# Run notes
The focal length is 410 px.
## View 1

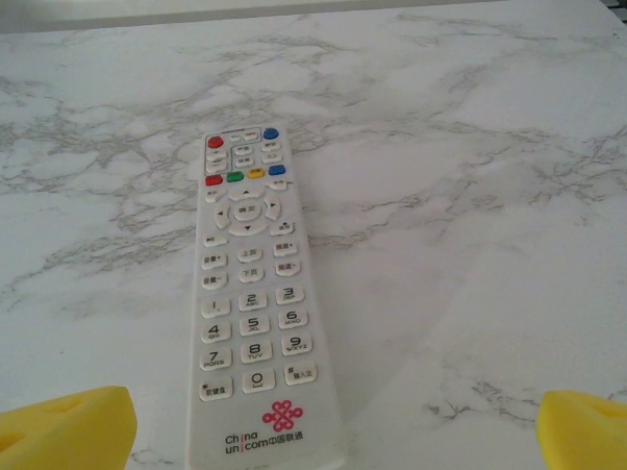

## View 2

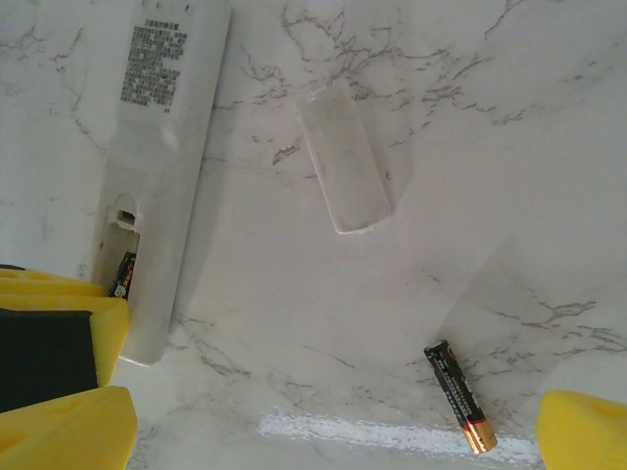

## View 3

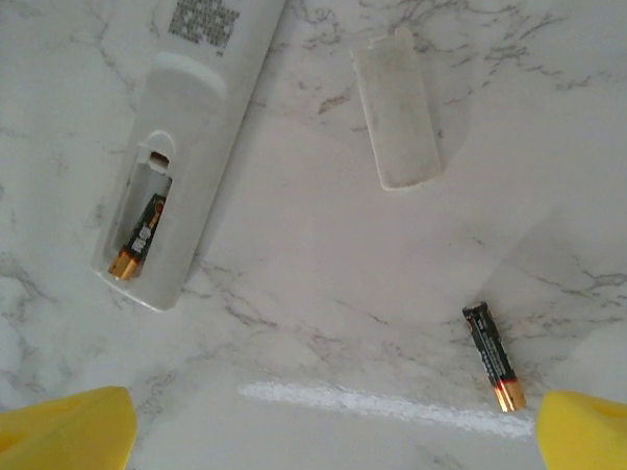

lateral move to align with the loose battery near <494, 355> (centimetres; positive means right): 6
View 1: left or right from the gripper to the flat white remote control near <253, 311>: left
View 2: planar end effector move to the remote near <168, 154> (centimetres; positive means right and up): (-8, 3)
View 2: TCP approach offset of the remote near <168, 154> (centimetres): 12
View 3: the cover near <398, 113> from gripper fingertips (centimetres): 12
